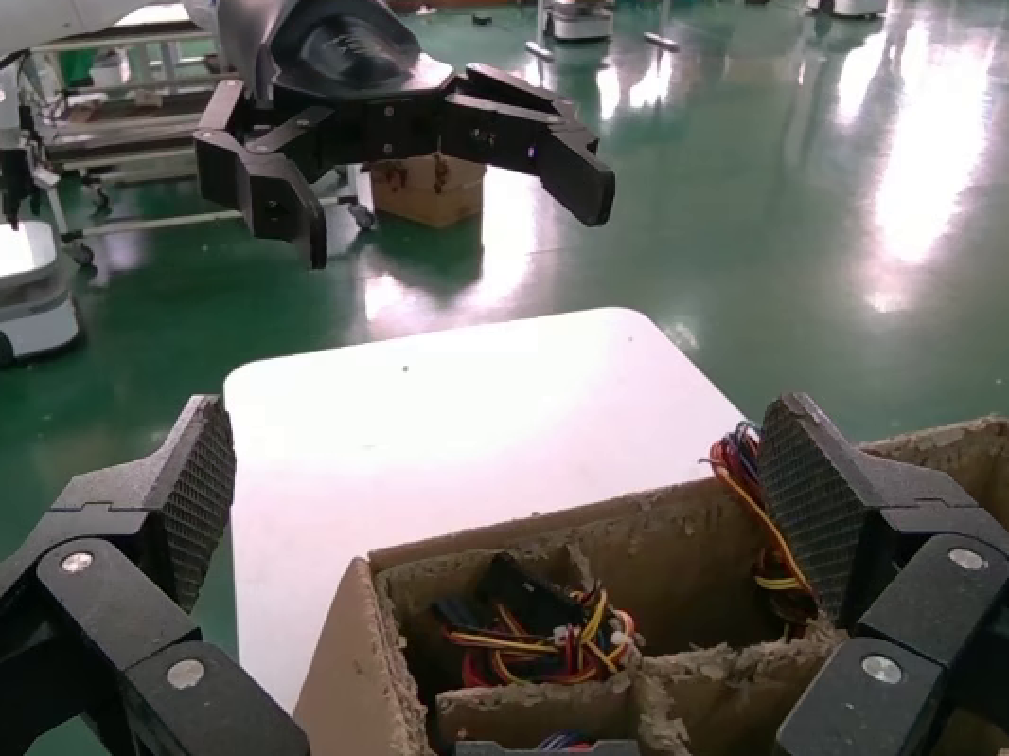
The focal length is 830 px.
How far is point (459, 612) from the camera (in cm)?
40.1
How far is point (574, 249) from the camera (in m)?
3.018
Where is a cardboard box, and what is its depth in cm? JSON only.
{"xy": [423, 186], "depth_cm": 313.1}
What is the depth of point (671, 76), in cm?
481.0
